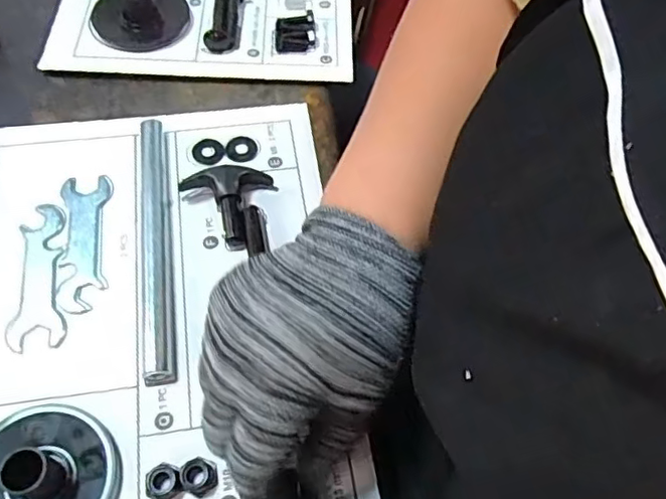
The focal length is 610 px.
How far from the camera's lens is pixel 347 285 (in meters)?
0.250

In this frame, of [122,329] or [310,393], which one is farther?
[122,329]

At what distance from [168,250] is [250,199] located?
6.1 cm

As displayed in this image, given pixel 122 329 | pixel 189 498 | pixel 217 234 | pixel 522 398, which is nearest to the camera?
pixel 522 398

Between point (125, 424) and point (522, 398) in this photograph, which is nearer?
point (522, 398)

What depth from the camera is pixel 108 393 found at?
1.064ft

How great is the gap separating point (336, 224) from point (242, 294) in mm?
50

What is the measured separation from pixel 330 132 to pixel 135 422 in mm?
232

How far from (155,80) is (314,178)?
0.142 m

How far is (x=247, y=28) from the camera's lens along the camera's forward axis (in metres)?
0.477

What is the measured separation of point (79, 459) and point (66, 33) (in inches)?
12.76

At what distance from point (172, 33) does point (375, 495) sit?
14.09 inches

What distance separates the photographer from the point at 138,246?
1.220 ft

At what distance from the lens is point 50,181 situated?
393 millimetres

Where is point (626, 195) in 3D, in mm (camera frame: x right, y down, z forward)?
(72, -13, 151)

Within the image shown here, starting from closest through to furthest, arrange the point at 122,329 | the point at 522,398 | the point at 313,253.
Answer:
1. the point at 522,398
2. the point at 313,253
3. the point at 122,329

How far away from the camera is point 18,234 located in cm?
37.2

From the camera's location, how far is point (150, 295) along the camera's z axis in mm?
356

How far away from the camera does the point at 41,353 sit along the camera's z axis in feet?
1.100

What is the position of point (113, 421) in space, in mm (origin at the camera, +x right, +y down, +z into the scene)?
(-114, 89, 317)

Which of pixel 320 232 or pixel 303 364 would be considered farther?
pixel 320 232

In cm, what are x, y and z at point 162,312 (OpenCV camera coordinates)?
(-9.7, 3.6, 35.0)

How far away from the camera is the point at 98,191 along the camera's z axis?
1.277 feet
